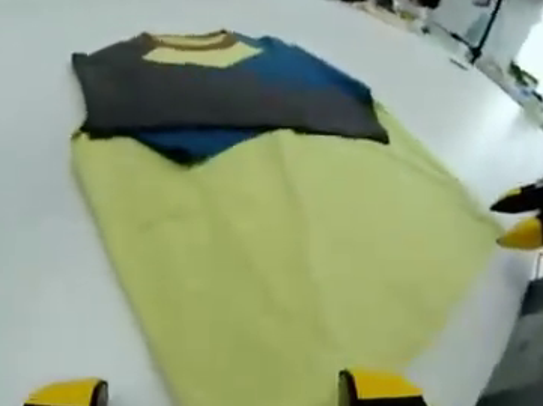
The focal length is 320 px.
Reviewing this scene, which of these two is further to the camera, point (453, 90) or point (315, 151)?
point (453, 90)

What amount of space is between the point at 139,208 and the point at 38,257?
0.068m

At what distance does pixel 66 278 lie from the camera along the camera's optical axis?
0.450 ft

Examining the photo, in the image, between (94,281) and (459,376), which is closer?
(94,281)

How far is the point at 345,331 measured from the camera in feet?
0.552

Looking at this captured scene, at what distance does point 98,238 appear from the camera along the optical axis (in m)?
0.159

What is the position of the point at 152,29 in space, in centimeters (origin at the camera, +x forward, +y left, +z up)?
(38.9, 15.8, 25.5)

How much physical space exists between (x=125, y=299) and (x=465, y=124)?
2.052ft

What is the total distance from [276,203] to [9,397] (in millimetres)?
196

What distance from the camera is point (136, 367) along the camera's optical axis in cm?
12.2

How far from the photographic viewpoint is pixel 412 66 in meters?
0.667

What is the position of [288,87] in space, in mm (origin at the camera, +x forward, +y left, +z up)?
(337, -21, 126)

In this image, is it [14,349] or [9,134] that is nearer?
[14,349]

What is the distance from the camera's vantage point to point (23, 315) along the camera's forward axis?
115mm

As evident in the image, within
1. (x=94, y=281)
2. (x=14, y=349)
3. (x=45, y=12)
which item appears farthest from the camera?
(x=45, y=12)

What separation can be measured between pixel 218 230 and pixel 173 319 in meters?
0.062

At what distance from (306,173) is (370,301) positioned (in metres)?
0.109

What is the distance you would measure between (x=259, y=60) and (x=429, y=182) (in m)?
0.243

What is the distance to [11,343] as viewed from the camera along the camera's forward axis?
10.4 cm

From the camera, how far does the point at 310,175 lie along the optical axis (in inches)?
9.83

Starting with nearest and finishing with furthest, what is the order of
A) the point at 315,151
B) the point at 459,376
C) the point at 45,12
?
1. the point at 459,376
2. the point at 315,151
3. the point at 45,12

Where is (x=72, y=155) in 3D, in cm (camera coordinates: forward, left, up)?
(19.1, 13.7, 3.6)

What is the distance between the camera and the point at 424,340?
0.593 feet
